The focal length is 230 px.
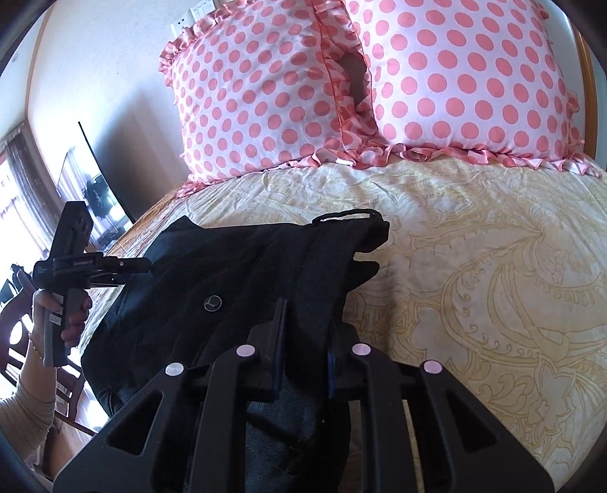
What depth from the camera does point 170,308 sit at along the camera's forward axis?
7.07 inches

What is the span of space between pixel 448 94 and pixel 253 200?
1.081 feet

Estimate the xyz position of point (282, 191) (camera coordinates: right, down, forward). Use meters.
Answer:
(-0.031, -0.083, 0.339)

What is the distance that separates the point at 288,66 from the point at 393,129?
0.21m

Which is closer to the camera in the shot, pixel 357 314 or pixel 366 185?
pixel 357 314

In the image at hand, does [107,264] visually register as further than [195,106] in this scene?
No

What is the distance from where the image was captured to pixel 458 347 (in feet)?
0.35

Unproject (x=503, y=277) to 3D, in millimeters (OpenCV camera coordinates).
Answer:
(147, 22, 124)

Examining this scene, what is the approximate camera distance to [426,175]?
252 millimetres

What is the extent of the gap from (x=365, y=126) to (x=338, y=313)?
0.35 meters

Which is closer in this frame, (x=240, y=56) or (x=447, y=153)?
(x=447, y=153)

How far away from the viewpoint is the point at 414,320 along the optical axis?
0.435 feet

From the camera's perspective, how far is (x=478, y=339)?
104mm

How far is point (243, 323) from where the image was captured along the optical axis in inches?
5.57

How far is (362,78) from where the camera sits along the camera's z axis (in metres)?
0.34

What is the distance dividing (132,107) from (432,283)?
99.8cm

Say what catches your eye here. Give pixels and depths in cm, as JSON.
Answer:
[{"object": "pants", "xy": [247, 262], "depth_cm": 18.5}, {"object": "pillows", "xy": [266, 95], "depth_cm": 35.2}, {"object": "bedspread", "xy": [474, 266], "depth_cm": 14.2}]

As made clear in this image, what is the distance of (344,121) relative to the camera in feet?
1.13
